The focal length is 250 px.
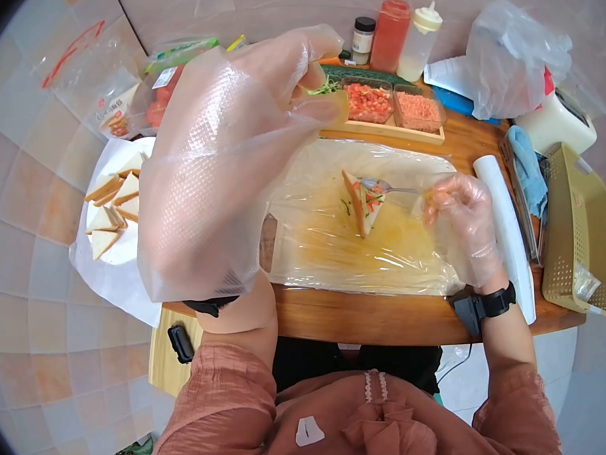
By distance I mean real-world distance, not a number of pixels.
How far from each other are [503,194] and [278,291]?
403 millimetres

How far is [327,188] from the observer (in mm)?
374

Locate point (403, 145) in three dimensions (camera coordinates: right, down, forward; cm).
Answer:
(17.5, -14.7, 39.6)

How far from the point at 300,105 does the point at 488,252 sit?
269mm

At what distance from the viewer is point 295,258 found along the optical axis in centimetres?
34.7

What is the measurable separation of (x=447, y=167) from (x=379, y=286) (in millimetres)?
247

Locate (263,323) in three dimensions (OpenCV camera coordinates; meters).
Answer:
(-0.045, 0.107, 0.263)

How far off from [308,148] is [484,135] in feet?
1.270

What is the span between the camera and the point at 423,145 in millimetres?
394

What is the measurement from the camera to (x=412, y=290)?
0.324 meters

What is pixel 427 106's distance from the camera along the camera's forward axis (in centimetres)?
37.6

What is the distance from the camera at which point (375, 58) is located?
16.48 inches

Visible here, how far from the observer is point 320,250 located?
35.0 centimetres

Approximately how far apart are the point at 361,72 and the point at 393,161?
203 millimetres

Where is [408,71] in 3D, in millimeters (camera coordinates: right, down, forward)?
(218, -339, 421)

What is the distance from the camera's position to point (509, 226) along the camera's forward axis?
302 mm

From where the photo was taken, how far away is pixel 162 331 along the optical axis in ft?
1.922

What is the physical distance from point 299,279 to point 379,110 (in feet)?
0.979
